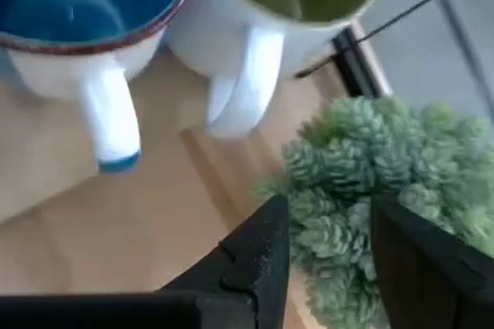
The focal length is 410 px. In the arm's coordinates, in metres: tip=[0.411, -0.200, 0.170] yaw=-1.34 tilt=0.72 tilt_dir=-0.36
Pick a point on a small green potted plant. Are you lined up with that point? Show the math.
Small green potted plant: at (378, 147)
Going straight down, the gripper lands at: (196, 225)
Gap right in the image ≈ 0.061 m
Gap up in the image ≈ 0.036 m
Image right, in the arm's axes = (cos(yaw), sin(yaw)) = (cos(-1.34), sin(-1.34)) = (0.229, -0.973)
Image up, in the arm's axes = (-sin(yaw), cos(yaw)) = (0.973, 0.229)
Move = gap right × image right + gap up × image up = 0.061 × (0.229, -0.973) + 0.036 × (0.973, 0.229) = (0.049, -0.051) m
Target = tip + move = (0.411, -0.200) + (0.049, -0.051) = (0.460, -0.251) m
Length of the move = √(0.049² + (-0.051)²) = 0.071 m
Lined up (within 0.02 m)? 0.071 ≥ 0.02, so no
